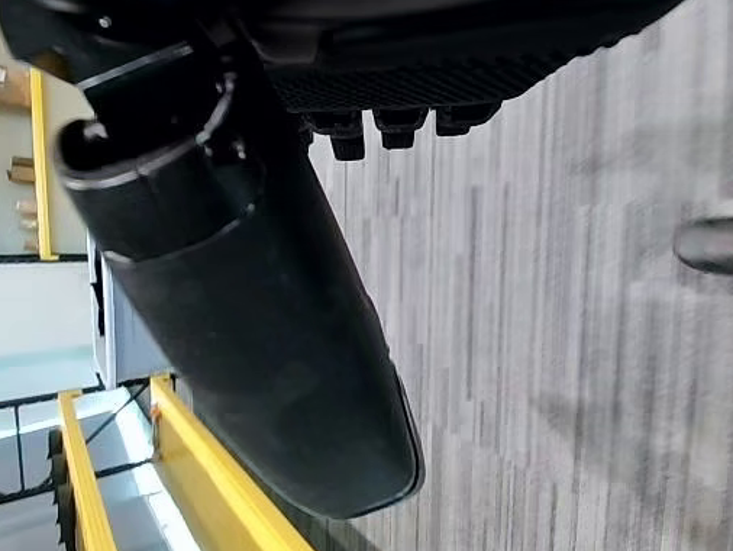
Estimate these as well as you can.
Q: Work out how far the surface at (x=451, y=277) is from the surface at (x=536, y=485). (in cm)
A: roughly 38 cm
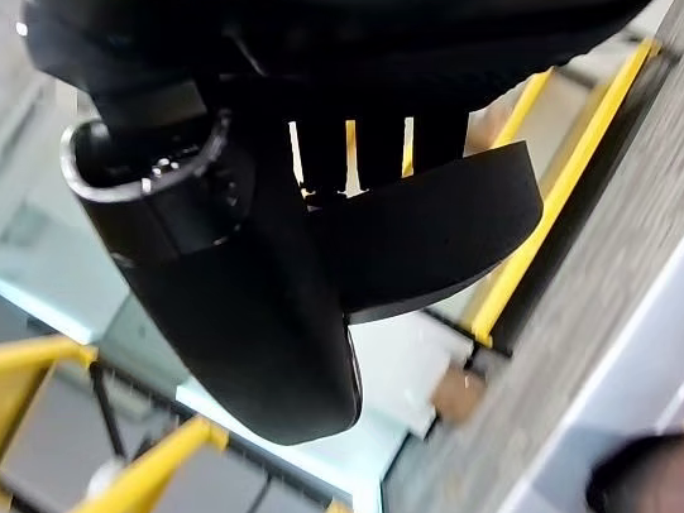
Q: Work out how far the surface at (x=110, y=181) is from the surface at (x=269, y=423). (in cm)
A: roughly 6 cm
